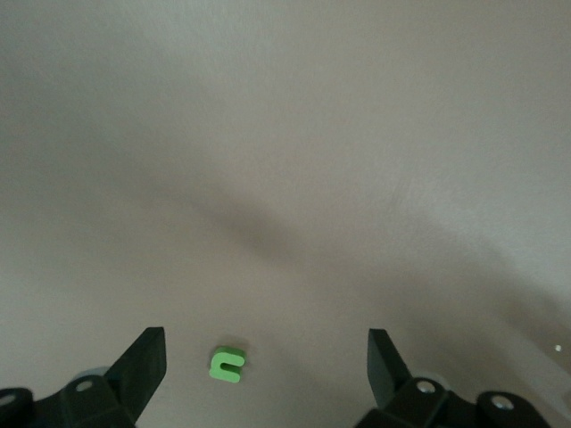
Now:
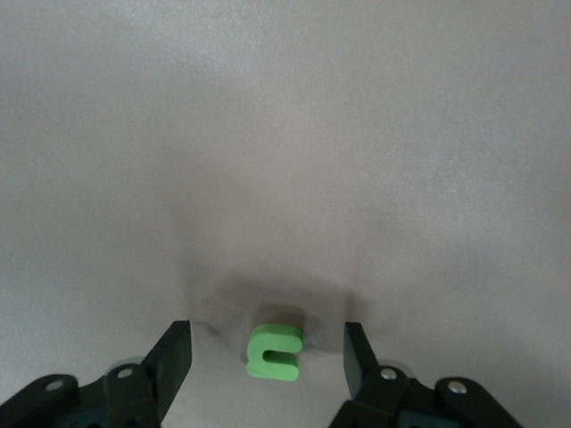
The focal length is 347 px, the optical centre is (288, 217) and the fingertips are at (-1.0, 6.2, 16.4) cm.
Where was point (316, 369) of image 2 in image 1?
[252, 377]
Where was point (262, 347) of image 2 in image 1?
[220, 360]
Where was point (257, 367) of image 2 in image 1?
[216, 372]
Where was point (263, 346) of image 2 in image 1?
[221, 360]
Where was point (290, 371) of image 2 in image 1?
[235, 376]
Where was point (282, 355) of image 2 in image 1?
[232, 367]
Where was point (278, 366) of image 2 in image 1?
[229, 373]
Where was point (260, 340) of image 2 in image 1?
[219, 356]
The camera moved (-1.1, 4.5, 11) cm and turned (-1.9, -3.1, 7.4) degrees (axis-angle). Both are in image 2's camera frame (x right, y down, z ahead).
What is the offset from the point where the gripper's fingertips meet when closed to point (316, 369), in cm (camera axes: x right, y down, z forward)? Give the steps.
Same point in image 1: (252, 377)
Lens distortion: small
Without the rotation = (252, 377) rotated by (1.9, 3.1, -7.4) degrees = (291, 365)
Parallax in x = 291 - 316 = -25 px
Pixels from centre = 291 - 288 = 3 px
Depth = (focal length · move right - pixels from centre · move ahead) / parallax = (347 · (-1.1) - 3 · 11) / (-25) = (-381.7 - 33) / (-25) = -414.7 / (-25) = 16.6 cm
Right of the camera = (x - centre x) · depth / focal length = (316 - 288) · 16.6 / 347 = 1.3 cm
Down from the camera = (y - centre y) · depth / focal length = (369 - 217) · 16.6 / 347 = 7.3 cm
From the fingertips = (right, down, depth) - fingertips = (1.3, 7.3, 16.6) - (-1.0, 6.2, 16.4) = (2.3, 1.1, 0.2) cm
Between the fingers? maybe
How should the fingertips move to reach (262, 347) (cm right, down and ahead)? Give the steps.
Same point in image 1: (220, 360)
Lens distortion: small
Without the rotation = (220, 360) rotated by (1.9, 3.1, -7.4) degrees = (258, 352)
Parallax in y = 352 - 347 = 5 px, too small to triangulate
Depth ≈ 14.8 cm
Right of the camera = (x - centre x) · depth / focal length = (262 - 288) · 14.8 / 347 = -1.1 cm
Down from the camera = (y - centre y) · depth / focal length = (347 - 217) · 14.8 / 347 = 5.5 cm
From the fingertips = (right, down, depth) - fingertips = (-1.1, 5.5, 14.8) - (-1.0, 6.2, 16.4) = (-0.1, -0.7, -1.6) cm
Between the fingers? yes
